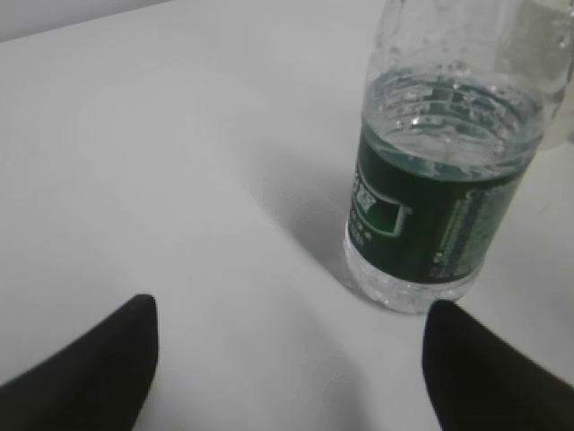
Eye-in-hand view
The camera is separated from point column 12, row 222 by 22.1 cm.
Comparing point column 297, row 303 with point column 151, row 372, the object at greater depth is point column 297, row 303.
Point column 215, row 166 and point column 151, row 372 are 15.4 cm apart.
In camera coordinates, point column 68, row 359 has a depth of 8.4 cm.
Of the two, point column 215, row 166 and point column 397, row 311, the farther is point column 215, row 166.
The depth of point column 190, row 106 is 30.0 cm.
